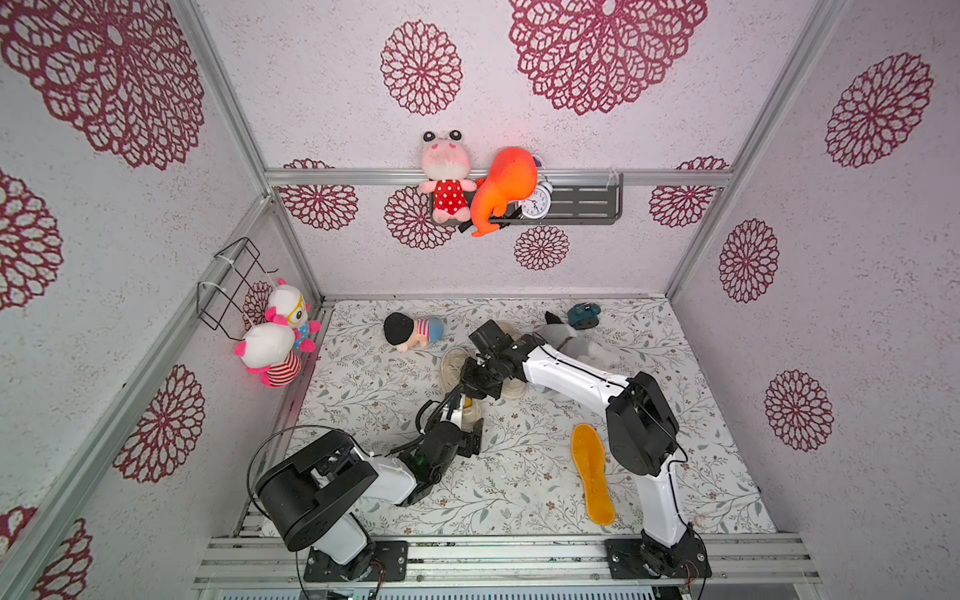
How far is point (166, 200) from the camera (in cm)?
66.9
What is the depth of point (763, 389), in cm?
88.4
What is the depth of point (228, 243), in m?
0.82
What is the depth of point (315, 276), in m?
1.21
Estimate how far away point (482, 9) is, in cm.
70.7
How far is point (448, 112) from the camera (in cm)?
84.3
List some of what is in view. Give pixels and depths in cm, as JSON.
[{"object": "white pink striped plush", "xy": [267, 351], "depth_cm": 86.5}, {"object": "aluminium base rail", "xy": [676, 560], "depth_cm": 64.0}, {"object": "white plush with glasses", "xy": [286, 305], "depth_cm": 95.4}, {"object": "orange plush fish", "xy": [512, 175], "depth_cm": 84.4}, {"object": "teal toy car", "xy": [580, 316], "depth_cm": 110.4}, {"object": "white alarm clock", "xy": [535, 208], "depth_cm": 91.9}]
